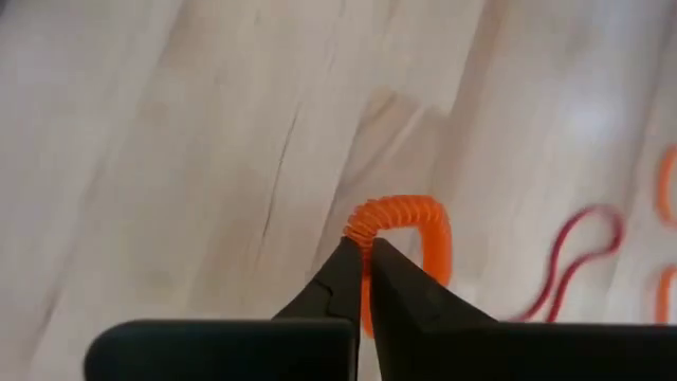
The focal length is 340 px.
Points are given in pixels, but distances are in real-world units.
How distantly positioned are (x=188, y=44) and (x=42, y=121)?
0.208 feet

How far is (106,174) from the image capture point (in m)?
0.137

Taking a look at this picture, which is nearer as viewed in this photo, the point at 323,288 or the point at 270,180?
the point at 323,288

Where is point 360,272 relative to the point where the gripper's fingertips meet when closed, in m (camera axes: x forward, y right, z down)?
(-0.029, -0.005, 0.000)

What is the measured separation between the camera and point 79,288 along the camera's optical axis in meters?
0.133

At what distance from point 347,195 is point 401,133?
0.042 m

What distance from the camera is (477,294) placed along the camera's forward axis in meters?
0.183

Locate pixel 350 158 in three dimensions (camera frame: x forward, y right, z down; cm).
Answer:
(16.5, 0.7, -1.6)

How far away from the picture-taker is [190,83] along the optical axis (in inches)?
5.76

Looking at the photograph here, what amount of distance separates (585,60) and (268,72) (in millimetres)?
193

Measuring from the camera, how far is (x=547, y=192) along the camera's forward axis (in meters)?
0.197

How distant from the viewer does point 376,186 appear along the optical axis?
168 millimetres

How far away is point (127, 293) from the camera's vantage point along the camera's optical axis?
0.138 m

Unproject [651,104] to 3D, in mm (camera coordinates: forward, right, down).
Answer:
(222, 207, -58)

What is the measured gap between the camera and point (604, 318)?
20.7cm

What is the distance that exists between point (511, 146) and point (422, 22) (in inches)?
3.28

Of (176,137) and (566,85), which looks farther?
(566,85)

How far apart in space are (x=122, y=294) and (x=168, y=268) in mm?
20

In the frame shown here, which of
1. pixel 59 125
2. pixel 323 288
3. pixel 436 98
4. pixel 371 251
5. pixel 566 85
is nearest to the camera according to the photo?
pixel 323 288

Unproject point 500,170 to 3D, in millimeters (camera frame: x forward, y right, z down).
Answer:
(189, 92, -12)

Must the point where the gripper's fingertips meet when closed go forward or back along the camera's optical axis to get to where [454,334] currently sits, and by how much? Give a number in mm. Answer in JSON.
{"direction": "back", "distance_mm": 61}

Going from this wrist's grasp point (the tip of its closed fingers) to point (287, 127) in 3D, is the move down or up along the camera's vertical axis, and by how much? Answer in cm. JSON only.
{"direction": "up", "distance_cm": 4.8}

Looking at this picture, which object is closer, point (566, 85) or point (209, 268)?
point (209, 268)

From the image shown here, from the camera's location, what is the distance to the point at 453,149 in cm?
18.1

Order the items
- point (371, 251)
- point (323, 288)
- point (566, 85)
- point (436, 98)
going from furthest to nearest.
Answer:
point (566, 85), point (436, 98), point (371, 251), point (323, 288)

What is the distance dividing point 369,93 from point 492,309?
0.132 m

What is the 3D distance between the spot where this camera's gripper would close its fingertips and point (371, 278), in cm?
2.1
